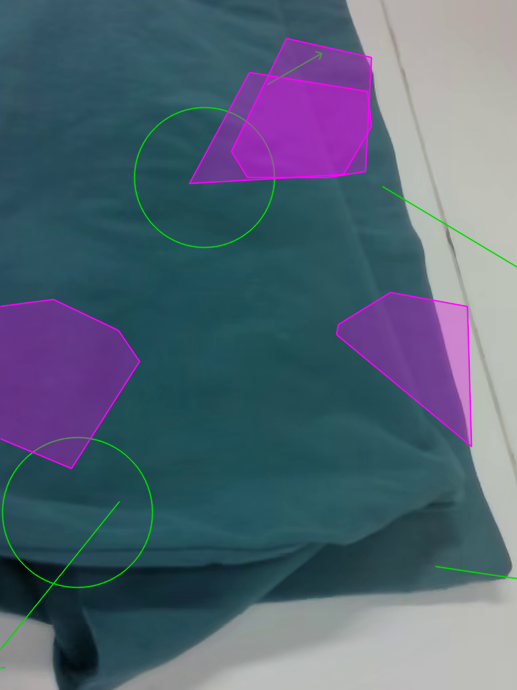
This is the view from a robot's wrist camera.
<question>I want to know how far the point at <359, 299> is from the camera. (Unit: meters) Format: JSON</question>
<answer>{"value_m": 0.306}</answer>
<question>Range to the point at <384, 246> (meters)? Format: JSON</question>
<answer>{"value_m": 0.333}</answer>
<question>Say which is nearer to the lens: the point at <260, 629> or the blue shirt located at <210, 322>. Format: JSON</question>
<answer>{"value": "point at <260, 629>"}</answer>
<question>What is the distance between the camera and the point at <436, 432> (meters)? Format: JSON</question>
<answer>{"value_m": 0.295}</answer>
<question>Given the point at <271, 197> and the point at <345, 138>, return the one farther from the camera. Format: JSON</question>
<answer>{"value": "point at <345, 138>"}</answer>
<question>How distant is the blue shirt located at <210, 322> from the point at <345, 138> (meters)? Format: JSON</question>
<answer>{"value_m": 0.144}</answer>
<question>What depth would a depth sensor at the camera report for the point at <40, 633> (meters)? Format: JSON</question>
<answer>{"value_m": 0.211}</answer>
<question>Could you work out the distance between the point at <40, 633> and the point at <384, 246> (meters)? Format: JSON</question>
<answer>{"value_m": 0.227}</answer>
